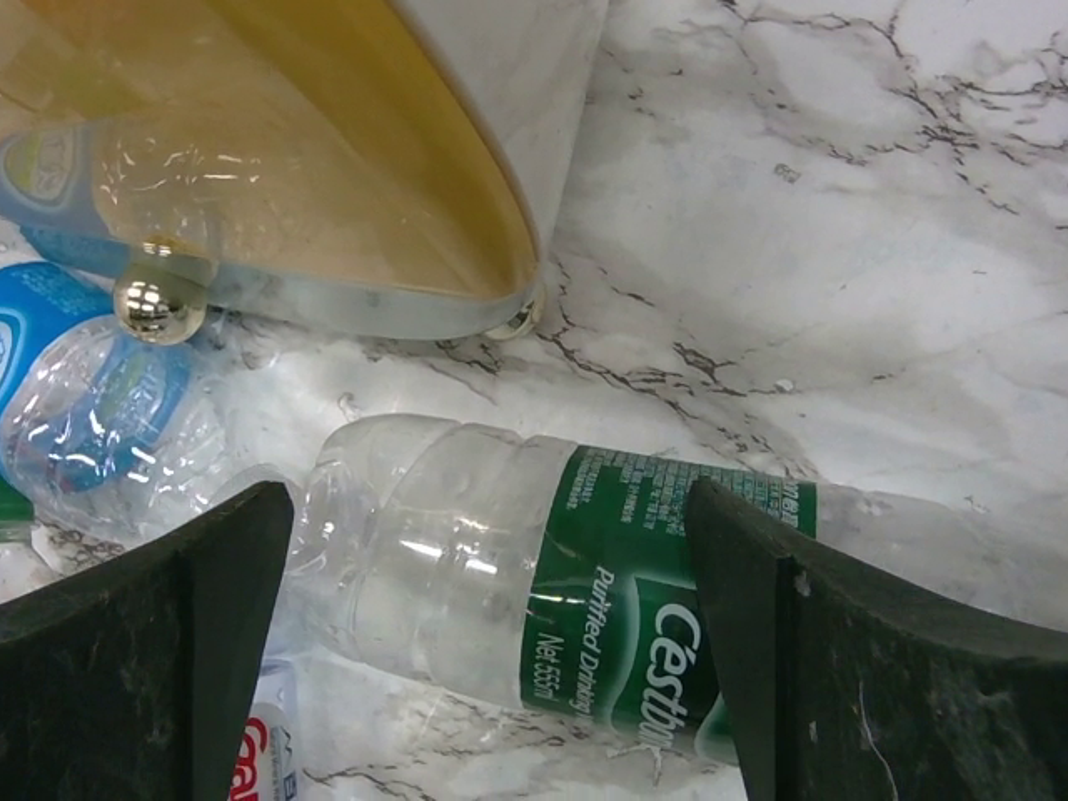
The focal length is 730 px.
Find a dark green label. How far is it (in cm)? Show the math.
Position in the image: (616, 649)
Edges: (628, 737), (696, 465)
Size in the image = sqrt((696 - 628)^2 + (737 - 465)^2) = 280 px
Actual size: about 6.0 cm
Depth = focal length * actual size / size in the image = 730 * 6.0 / 280 = 15.6 cm
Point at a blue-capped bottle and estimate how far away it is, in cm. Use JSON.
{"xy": [80, 408], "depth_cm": 20.3}
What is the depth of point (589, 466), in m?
0.165
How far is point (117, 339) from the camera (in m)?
0.210
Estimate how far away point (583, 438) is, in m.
0.215
